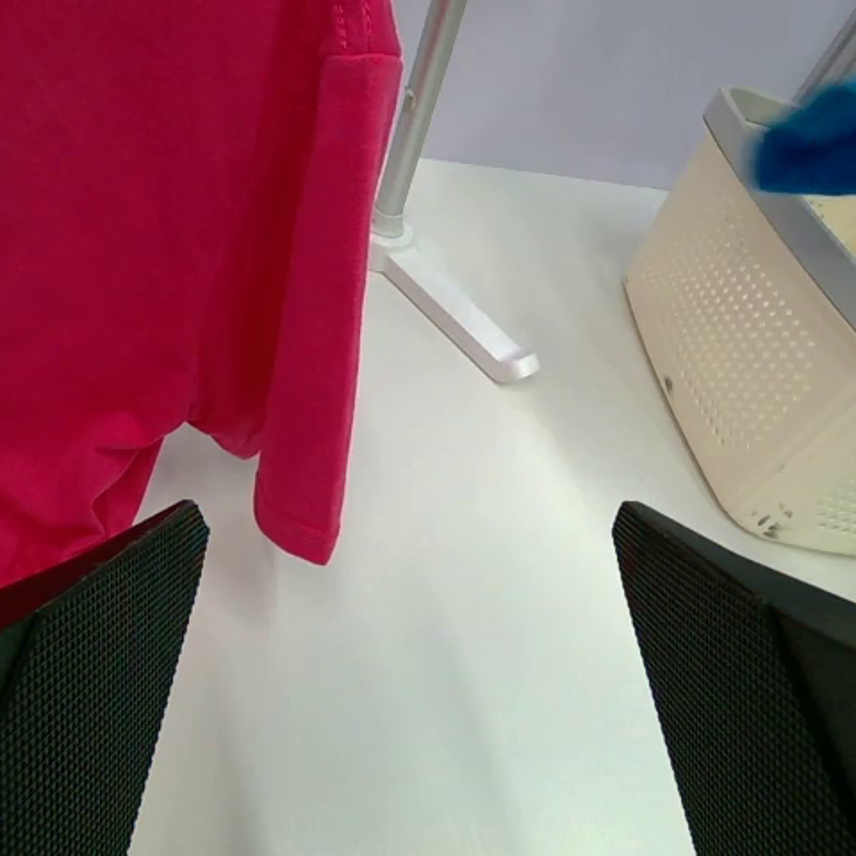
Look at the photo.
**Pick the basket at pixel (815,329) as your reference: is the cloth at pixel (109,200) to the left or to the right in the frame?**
left

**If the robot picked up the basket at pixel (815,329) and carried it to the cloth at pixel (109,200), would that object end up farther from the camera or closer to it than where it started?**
closer

